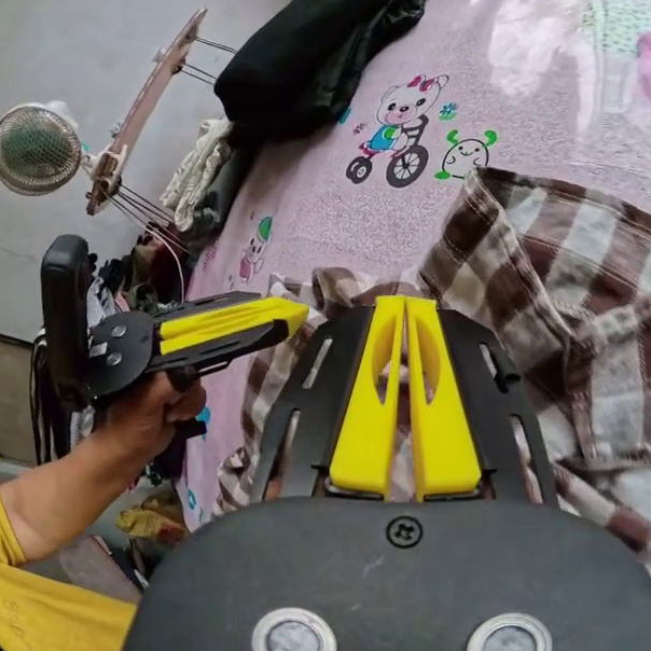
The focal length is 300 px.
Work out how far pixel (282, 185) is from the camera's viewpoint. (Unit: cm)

50.0 cm.

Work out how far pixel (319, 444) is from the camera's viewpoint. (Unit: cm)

6.9 cm.

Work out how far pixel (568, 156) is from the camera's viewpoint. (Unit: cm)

14.7 cm.

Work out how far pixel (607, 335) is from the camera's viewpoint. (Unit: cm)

9.9 cm.

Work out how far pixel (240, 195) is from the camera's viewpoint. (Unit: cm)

68.2 cm.

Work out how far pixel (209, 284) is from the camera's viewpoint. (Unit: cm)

69.6 cm.

